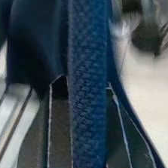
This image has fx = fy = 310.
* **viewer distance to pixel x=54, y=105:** 7.6 centimeters
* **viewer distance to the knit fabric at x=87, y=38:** 6.5 centimeters
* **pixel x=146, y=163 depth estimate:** 6.8 centimeters
